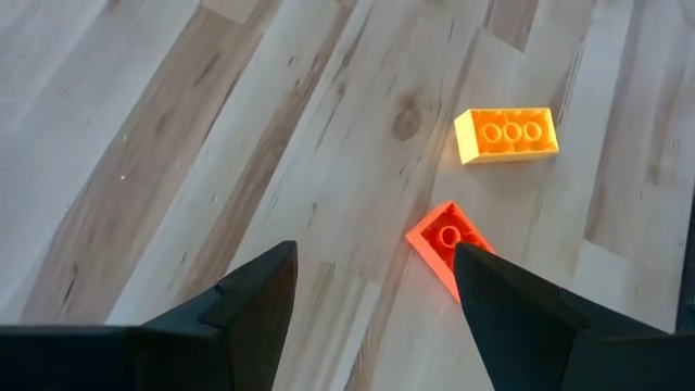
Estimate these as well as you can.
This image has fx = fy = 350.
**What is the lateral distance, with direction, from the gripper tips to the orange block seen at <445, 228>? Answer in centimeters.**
Right by 4.6 centimeters

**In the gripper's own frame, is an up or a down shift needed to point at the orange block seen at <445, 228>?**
Down

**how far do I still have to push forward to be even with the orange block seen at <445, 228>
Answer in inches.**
About 3.7 inches

